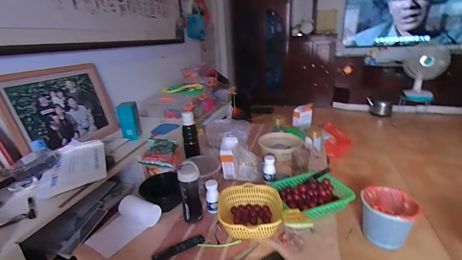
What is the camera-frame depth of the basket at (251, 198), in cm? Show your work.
Edge pixels: (217, 209), (283, 209)
True size across the line of sight ≈ 21.2 cm
Size in the image = 283 - 217 = 66 px
Focal length ≈ 240 px
Distance from the camera = focal length · true size / size in the image = 240 · 21.2 / 66 = 77.1 cm
